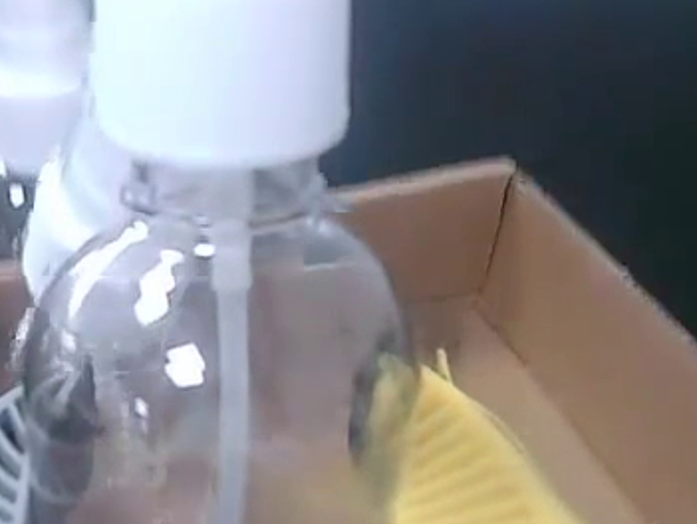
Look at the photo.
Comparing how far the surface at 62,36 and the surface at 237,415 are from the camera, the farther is the surface at 62,36.
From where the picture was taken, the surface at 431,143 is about 402 mm away.
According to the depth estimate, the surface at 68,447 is 92 mm from the camera.
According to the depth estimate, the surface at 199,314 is 86 mm from the camera.
